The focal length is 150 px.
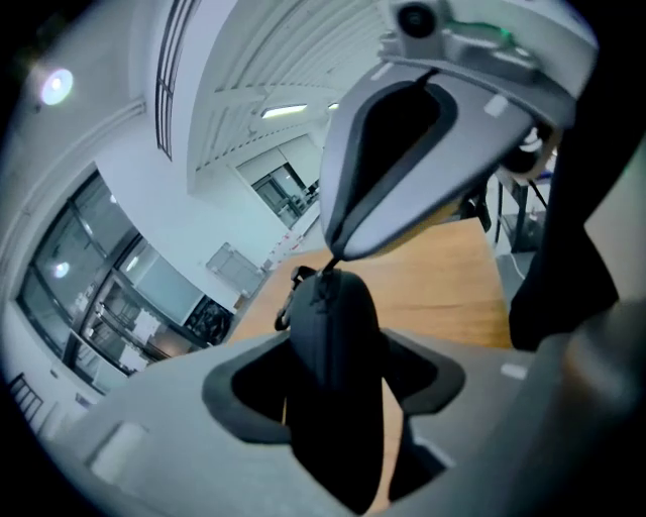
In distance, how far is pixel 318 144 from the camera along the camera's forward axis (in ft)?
14.047

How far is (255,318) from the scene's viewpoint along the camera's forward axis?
661 mm

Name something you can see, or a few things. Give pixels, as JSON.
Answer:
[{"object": "dark glasses case", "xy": [333, 323]}]

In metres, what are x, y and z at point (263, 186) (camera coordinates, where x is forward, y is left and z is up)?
(3.366, 1.607, 1.710)

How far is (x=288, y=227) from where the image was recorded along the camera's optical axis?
367.6 centimetres

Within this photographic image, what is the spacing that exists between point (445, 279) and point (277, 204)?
3945mm

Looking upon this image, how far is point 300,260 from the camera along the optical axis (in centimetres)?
79.6

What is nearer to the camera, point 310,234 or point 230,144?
point 230,144

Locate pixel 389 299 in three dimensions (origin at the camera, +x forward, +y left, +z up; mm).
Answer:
(342, -141, -103)

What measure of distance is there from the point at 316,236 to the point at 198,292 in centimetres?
275.4

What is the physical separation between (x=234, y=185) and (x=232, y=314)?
258.7 cm

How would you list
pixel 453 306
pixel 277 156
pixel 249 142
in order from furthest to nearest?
pixel 277 156
pixel 249 142
pixel 453 306

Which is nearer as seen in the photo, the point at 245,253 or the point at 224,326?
the point at 224,326

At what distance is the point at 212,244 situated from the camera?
2.372 meters

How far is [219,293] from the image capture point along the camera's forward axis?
95.20 inches

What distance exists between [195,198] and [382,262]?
3297 mm

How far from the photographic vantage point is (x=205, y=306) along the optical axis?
7.941ft

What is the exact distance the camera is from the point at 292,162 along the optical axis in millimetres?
3823
